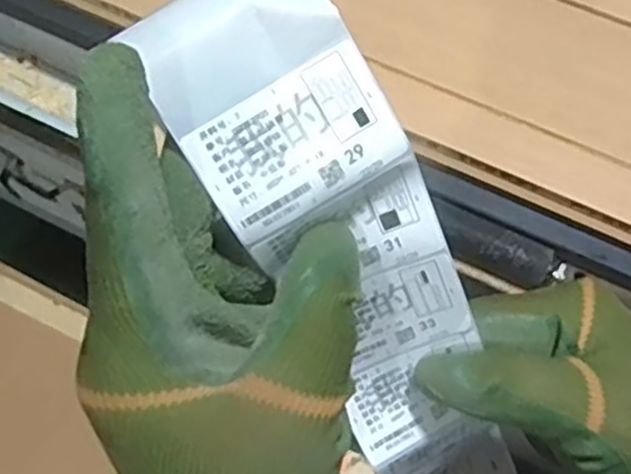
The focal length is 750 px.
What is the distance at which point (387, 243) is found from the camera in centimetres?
25.9

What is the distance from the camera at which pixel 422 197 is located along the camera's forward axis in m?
0.252

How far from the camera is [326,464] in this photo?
0.227 meters

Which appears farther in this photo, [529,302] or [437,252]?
[529,302]

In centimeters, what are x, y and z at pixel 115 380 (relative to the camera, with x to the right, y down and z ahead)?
(-5.6, 4.0, 21.7)

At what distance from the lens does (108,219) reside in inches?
8.04

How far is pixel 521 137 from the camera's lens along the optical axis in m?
0.895

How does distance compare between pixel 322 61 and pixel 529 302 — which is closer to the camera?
pixel 322 61

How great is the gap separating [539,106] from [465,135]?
0.341ft

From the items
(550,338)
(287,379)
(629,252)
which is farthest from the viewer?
(629,252)

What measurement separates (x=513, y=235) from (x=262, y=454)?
0.676 metres

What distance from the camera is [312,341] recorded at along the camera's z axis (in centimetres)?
22.8

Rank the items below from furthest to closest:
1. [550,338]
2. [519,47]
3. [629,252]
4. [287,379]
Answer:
[519,47] → [629,252] → [550,338] → [287,379]

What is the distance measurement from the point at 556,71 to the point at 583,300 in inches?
27.86

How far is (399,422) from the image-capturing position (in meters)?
0.303

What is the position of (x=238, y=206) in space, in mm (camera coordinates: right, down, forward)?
(-23, -9, 231)

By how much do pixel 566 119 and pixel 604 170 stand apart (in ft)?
0.271

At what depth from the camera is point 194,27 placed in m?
0.222

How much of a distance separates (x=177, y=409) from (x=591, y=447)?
0.154 meters

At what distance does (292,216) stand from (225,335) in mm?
43

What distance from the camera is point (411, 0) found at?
1.015 m

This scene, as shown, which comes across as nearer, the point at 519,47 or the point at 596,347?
the point at 596,347

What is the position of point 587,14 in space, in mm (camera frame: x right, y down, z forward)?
(361, -296, 975)
